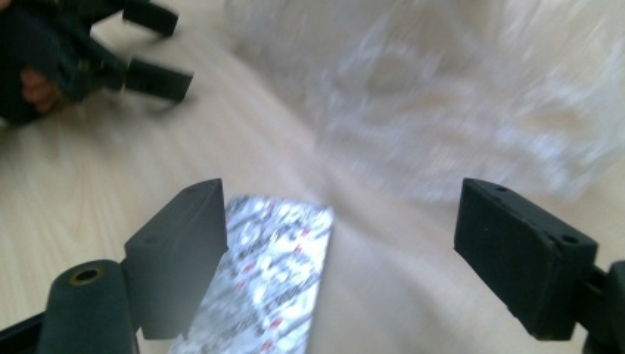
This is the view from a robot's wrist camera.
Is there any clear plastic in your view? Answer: Yes, there is crumpled clear plastic at the upper right.
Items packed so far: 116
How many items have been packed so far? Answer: So far, 116 items have been packed.
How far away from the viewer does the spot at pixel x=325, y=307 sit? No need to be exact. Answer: about 14 centimeters
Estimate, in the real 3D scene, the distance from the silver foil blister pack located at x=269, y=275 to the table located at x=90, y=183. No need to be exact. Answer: about 14 centimeters
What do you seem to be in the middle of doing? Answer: Reaching to pick something up
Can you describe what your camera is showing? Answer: A silver foil packet with red marks lies on a light wooden surface between my dark gripper fingers, with crumpled clear plastic behind it and another dark gripper at the upper left.
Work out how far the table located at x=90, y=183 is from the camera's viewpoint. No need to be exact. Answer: about 21 centimeters
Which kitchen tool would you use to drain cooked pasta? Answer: A colander
